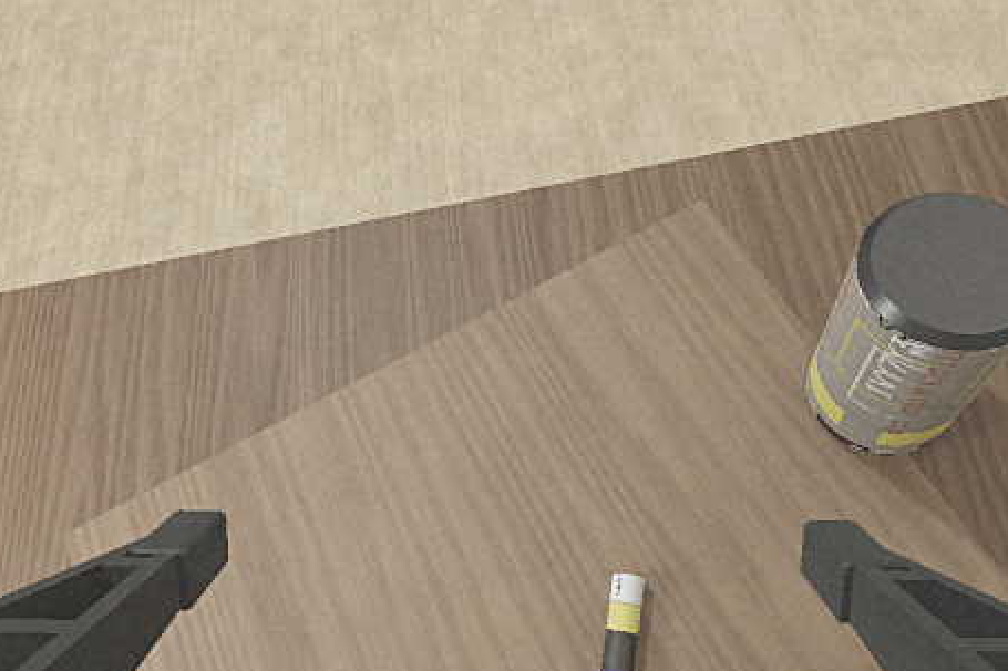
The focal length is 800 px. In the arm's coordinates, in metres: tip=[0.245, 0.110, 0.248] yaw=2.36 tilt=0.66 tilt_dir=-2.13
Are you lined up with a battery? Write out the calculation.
Battery: pixel (621, 634)
Where the gripper would land if it went straight down: (605, 664)
Error right in the picture ≈ 0.008 m
Error up in the picture ≈ 0.012 m
Picture right, in the arm's axes = (cos(yaw), sin(yaw)) = (cos(2.36), sin(2.36)) = (-0.710, 0.704)
Picture up, in the arm's axes = (-sin(yaw), cos(yaw)) = (-0.704, -0.710)
Move = error right · picture right + error up · picture up = 0.008 · (-0.710, 0.704) + 0.012 · (-0.704, -0.710) = (-0.014, -0.003) m
Goal = tip + move = (0.245, 0.110) + (-0.014, -0.003) = (0.231, 0.107) m
Distance to move = √((-0.014)² + (-0.003)²) = 0.014 m
Lined up (within 0.02 m)? 0.014 < 0.02, so yes
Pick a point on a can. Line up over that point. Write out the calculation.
Can: pixel (927, 317)
Where the gripper would land if it went straight down: (605, 664)
Error right in the picture ≈ 0.121 m
Error up in the picture ≈ 0.105 m
Picture right, in the arm's axes = (cos(yaw), sin(yaw)) = (cos(2.36), sin(2.36)) = (-0.710, 0.704)
Picture up, in the arm's axes = (-sin(yaw), cos(yaw)) = (-0.704, -0.710)
Move = error right · picture right + error up · picture up = 0.121 · (-0.710, 0.704) + 0.105 · (-0.704, -0.710) = (-0.160, 0.011) m
Goal = tip + move = (0.245, 0.110) + (-0.160, 0.011) = (0.085, 0.121) m
Distance to move = √((-0.160)² + 0.011²) = 0.160 m
Lined up before the move (within 0.02 m)? 0.160 ≥ 0.02, so no
